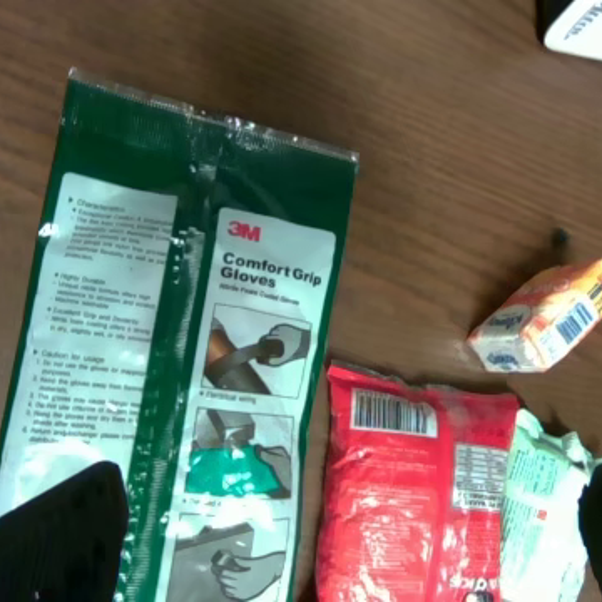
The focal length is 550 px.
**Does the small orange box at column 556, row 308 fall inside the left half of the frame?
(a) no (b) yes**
(a)

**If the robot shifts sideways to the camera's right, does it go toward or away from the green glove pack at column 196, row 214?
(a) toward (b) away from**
(b)

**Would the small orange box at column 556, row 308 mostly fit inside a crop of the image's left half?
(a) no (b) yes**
(a)

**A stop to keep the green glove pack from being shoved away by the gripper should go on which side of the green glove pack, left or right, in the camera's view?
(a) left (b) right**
(a)

